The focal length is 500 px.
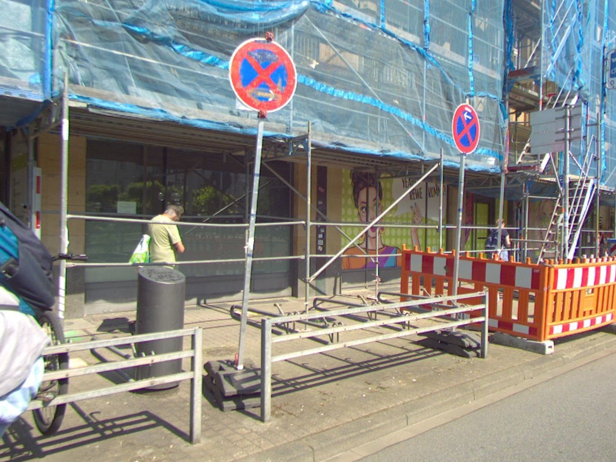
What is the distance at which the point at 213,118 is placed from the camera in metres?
6.26

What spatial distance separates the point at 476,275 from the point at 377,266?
474 centimetres

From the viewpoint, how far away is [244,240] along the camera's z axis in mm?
9128

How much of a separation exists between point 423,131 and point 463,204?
3.47m

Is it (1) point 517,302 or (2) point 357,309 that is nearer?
(2) point 357,309

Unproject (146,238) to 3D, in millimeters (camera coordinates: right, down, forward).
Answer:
(-1919, 86, 5845)

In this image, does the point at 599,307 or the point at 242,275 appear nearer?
the point at 599,307

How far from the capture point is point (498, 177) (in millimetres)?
12048

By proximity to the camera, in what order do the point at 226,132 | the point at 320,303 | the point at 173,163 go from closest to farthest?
the point at 226,132
the point at 173,163
the point at 320,303

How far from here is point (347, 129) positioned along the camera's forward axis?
7708mm

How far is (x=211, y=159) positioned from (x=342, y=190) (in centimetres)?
321

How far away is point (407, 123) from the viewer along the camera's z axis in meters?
8.64

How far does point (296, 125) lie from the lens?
707cm

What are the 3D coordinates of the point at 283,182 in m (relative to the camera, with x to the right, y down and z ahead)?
(-0.49, -0.93, 9.74)

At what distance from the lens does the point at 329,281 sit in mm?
10205

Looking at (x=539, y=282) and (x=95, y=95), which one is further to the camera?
(x=539, y=282)

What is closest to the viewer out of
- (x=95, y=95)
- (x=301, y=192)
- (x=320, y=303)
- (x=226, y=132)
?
(x=95, y=95)

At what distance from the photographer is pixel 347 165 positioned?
33.3ft

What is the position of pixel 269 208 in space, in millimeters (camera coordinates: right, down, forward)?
(-747, -417, 9551)

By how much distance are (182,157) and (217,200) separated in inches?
37.1

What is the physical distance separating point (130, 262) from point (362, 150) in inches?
156

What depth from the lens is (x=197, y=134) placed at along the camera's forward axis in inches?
267

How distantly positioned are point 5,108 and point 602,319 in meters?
8.23
